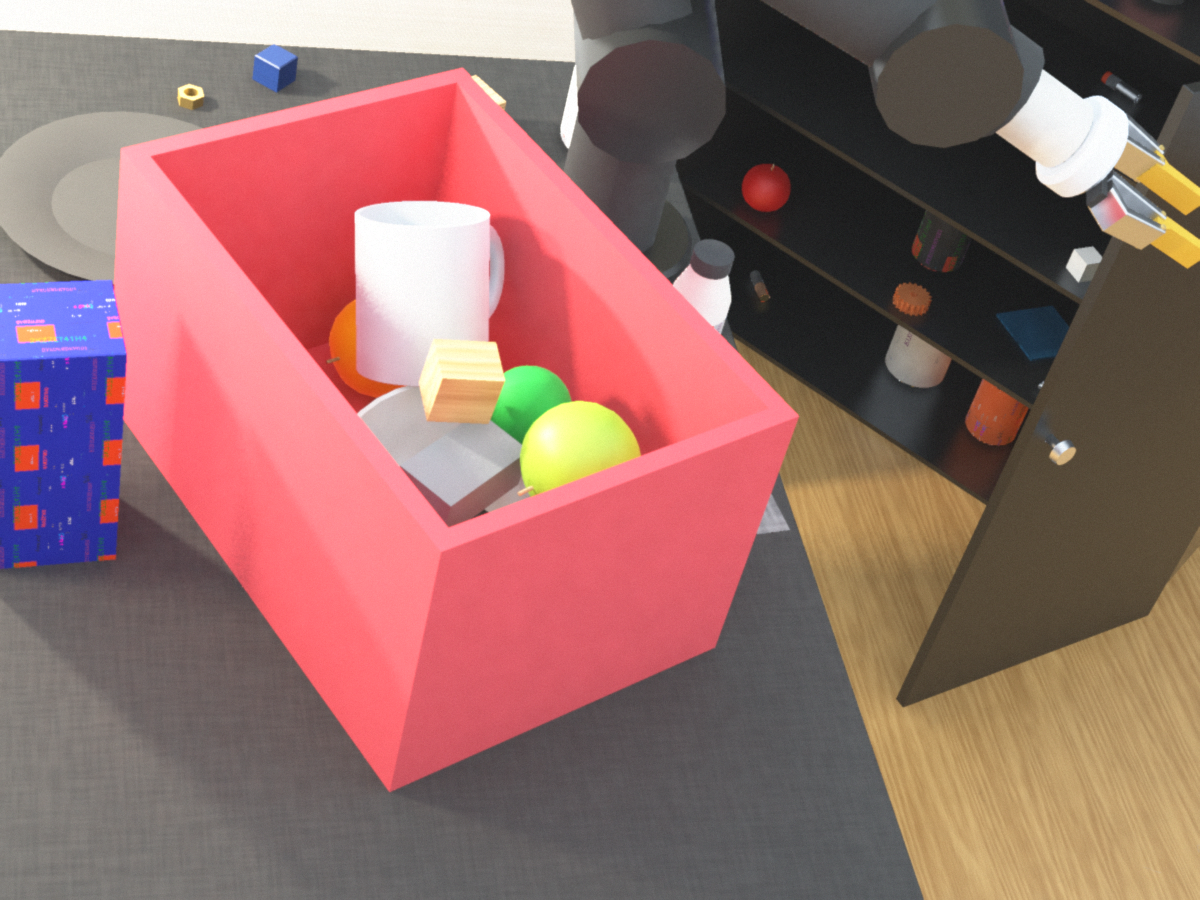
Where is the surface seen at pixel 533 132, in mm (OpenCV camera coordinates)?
(-57, -273, 1813)

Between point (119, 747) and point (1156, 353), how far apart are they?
4.063ft

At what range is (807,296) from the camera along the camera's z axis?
2.917 meters

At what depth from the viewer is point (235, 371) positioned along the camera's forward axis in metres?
1.295

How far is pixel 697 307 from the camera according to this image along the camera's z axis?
1.540 metres

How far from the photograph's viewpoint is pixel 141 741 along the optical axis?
1286mm

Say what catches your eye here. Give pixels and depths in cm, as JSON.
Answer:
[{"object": "block", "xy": [466, 470], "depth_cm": 130.3}, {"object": "nut", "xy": [190, 97], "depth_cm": 173.6}]

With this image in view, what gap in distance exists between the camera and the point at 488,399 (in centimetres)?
131.7

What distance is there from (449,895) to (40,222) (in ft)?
2.114

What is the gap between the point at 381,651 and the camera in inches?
49.00

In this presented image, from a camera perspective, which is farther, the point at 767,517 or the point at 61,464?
the point at 767,517

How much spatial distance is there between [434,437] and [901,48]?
0.453m

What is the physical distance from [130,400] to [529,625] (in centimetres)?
37.0

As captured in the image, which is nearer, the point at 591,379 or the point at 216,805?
the point at 216,805

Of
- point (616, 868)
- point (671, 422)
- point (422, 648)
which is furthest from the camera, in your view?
point (671, 422)

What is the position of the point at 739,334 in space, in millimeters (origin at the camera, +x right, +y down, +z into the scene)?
(187, -155, 2829)

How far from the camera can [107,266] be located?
5.143 feet

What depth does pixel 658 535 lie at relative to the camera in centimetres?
127.8
